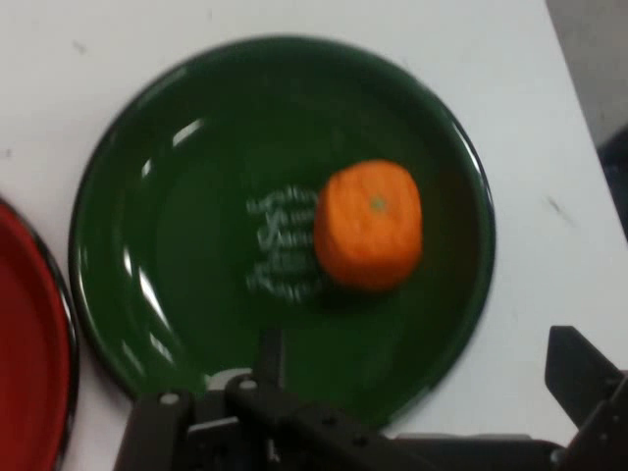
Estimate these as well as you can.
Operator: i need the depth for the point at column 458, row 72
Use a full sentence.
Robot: The distance between the camera and the point at column 458, row 72 comes out to 36.6 cm.
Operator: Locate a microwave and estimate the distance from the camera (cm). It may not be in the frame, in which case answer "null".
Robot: null
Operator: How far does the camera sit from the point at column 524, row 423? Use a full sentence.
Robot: The camera sees the point at column 524, row 423 at a depth of 31.6 cm.
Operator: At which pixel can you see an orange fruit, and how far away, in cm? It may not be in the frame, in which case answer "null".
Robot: column 369, row 223, 30.3 cm
